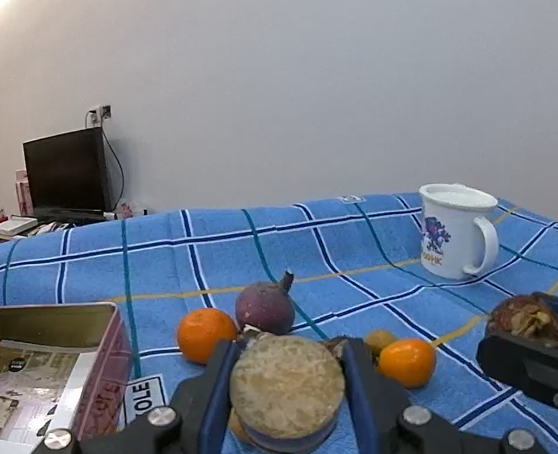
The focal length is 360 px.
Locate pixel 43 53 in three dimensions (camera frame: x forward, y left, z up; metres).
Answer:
(1.724, 1.525, 1.162)

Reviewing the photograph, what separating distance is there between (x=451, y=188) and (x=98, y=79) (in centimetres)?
186.4

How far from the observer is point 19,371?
8.76 inches

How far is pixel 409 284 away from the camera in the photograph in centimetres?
36.0

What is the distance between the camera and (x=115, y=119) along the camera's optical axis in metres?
1.659

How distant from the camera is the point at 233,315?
31.9 centimetres

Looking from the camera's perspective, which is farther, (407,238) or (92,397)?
(407,238)

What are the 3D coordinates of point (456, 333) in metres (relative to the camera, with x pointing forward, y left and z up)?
(0.266, -0.152, -0.089)

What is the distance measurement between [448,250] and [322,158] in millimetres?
1045

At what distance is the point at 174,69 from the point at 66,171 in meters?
0.831

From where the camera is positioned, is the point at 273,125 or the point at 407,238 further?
the point at 273,125

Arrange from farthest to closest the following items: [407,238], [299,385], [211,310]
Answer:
[407,238], [211,310], [299,385]

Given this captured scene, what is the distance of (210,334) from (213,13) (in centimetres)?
151.3

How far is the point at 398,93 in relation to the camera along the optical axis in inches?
47.23

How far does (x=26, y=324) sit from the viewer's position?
247 mm

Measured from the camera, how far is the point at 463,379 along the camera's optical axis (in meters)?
0.216

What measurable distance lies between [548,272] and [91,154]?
185.8 centimetres

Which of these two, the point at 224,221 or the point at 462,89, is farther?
the point at 462,89

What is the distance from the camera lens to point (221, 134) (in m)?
1.490

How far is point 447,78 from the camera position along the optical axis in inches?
43.95

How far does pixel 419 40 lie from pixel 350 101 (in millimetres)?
363

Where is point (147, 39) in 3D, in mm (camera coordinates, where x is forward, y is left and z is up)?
(1474, 640, 923)

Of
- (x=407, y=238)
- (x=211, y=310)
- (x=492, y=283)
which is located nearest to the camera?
(x=211, y=310)
